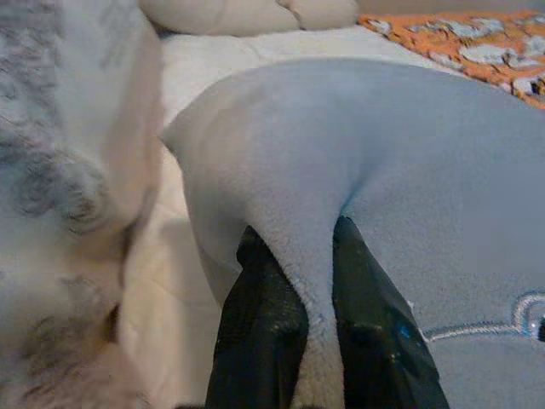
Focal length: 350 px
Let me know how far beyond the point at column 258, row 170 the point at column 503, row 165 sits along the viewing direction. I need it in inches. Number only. 1.7
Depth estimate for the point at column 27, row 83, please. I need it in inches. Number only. 10.3
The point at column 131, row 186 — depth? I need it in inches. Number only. 16.1
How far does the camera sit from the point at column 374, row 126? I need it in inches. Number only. 4.7
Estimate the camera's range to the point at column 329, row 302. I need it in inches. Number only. 2.5
